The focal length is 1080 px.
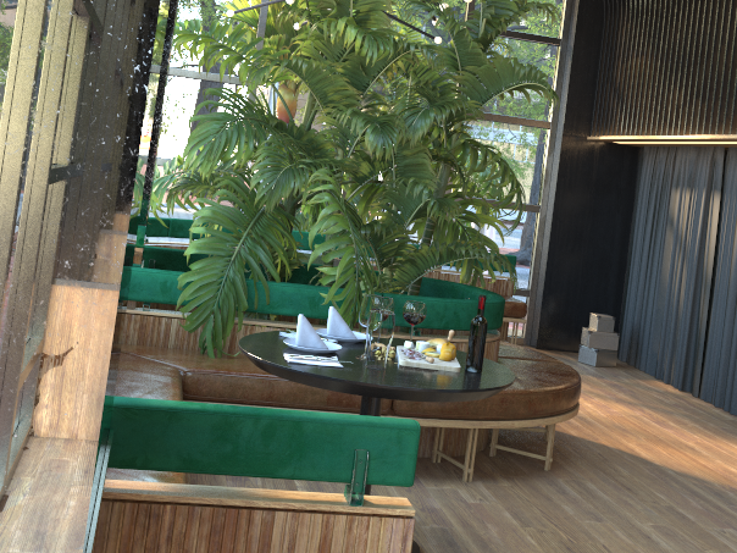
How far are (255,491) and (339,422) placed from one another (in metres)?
0.28

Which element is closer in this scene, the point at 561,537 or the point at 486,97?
the point at 561,537

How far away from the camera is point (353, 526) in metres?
2.85

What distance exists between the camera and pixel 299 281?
22.6 ft

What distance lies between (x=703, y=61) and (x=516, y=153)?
8.20 ft

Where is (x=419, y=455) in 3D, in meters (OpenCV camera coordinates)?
(0.27, 0.94, 5.94)

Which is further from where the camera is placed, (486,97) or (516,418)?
(486,97)

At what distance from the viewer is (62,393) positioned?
5.55 ft

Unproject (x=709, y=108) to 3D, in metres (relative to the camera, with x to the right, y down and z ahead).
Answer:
(2.58, -1.26, 8.01)

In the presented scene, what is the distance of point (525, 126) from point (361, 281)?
497 cm

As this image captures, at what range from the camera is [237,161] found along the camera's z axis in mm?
5661

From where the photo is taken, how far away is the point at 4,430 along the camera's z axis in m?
1.68

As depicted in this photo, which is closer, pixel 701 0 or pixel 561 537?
pixel 561 537

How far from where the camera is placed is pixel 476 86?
21.0ft

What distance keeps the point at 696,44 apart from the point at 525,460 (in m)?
3.90

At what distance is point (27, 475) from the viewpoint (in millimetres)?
1696

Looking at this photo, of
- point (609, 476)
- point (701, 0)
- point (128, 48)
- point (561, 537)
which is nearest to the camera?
point (128, 48)

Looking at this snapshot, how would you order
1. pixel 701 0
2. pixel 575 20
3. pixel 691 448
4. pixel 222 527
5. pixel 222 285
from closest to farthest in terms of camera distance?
pixel 222 527
pixel 222 285
pixel 691 448
pixel 701 0
pixel 575 20

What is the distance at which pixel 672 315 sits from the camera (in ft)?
30.3

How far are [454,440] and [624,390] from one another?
3.14m

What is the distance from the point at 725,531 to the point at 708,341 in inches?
143

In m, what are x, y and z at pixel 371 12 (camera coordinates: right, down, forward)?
(0.01, -1.54, 6.21)

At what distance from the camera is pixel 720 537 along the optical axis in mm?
5172
